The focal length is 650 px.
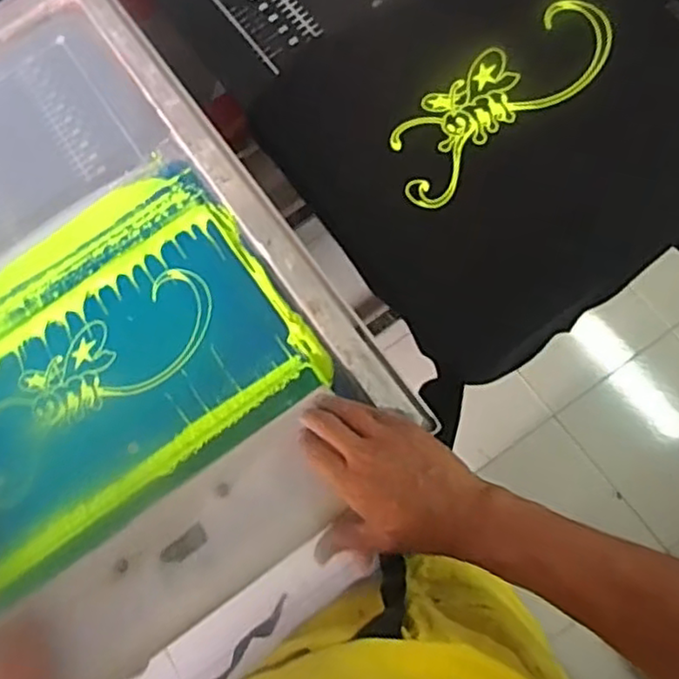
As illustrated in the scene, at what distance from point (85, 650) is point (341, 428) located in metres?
0.259

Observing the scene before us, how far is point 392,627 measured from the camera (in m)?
0.479

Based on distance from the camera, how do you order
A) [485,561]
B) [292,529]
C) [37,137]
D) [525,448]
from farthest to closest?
1. [525,448]
2. [37,137]
3. [292,529]
4. [485,561]

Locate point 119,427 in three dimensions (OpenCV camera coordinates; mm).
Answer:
(-207, 81, 605)

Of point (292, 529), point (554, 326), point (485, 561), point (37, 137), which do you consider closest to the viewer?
point (485, 561)

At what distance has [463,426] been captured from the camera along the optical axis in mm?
1390

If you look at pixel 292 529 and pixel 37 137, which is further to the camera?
pixel 37 137

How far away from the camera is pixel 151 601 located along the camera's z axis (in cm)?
53.2

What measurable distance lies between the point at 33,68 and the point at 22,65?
0.51 inches

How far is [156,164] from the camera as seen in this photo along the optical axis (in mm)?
656

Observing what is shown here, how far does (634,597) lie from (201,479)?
1.056 ft

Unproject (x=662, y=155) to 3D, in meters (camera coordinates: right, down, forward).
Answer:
(0.369, -0.217, 0.785)

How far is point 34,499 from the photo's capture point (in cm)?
59.6

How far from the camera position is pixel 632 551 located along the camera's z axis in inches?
17.18

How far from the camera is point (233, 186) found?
624 millimetres

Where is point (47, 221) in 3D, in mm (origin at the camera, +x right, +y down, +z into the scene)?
(-309, -124, 650)

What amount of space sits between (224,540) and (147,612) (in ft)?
0.262

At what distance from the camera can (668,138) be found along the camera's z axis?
2.543ft

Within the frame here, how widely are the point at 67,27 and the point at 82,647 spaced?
0.626 meters

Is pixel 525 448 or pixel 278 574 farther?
pixel 525 448

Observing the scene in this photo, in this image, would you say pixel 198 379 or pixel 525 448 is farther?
pixel 525 448

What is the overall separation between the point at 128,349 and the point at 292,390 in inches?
6.53

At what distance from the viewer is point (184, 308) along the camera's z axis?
0.627 metres
